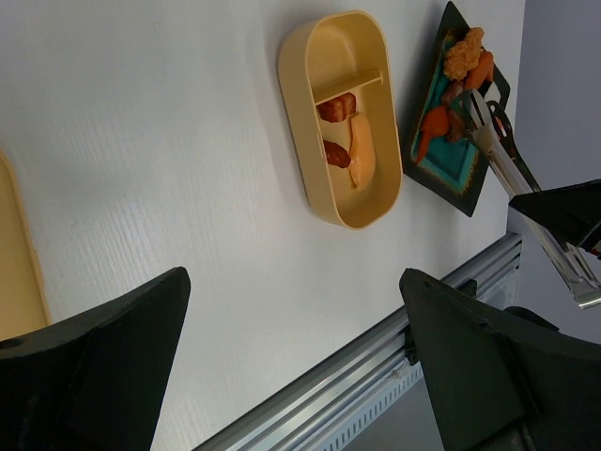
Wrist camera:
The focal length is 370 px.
depth reading for the surface at (384, 259): 466 mm
the surface at (538, 99) range from camera: 667 mm
the surface at (289, 416) z-depth: 408 mm
the surface at (173, 241)/the surface at (56, 317) closer to camera: the surface at (56, 317)
front-most of the surface at (439, 376), the surface at (472, 251): the surface at (439, 376)
